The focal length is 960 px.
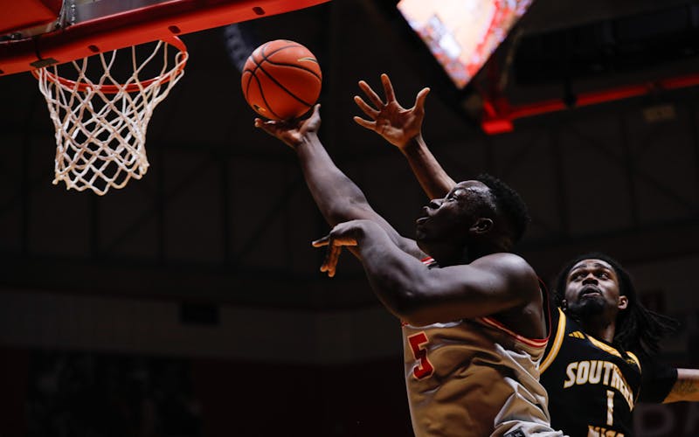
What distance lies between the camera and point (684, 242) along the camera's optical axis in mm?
11742

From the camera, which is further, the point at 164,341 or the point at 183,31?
the point at 164,341

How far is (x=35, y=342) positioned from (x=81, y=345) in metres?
0.55

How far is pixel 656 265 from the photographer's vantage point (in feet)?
38.4

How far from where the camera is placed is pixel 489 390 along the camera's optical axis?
9.33 ft

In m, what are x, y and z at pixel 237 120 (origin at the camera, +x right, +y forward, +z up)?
(-1.56, 13.25, 1.36)

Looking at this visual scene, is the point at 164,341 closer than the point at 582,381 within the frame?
No

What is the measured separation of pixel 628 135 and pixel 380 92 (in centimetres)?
331

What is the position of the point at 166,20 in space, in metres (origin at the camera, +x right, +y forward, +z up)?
(-0.75, 3.93, 0.81)

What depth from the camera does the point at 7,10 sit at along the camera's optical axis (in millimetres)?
3877

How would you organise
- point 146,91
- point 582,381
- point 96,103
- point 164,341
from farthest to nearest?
point 164,341 > point 96,103 > point 146,91 > point 582,381

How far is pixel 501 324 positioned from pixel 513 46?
5441 millimetres

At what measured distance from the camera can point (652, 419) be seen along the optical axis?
35.7 ft

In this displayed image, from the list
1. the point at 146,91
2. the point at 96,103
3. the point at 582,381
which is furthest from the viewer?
the point at 96,103

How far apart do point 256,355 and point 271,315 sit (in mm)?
622

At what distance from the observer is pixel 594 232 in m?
12.3

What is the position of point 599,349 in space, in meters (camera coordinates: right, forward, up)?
(1.06, 4.04, -0.55)

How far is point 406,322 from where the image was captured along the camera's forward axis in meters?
2.95

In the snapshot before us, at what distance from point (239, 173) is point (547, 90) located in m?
4.36

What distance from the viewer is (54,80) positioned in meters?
4.46

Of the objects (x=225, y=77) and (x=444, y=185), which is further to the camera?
(x=225, y=77)

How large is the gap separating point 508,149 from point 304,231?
10.1ft

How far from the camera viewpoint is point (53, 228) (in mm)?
12375
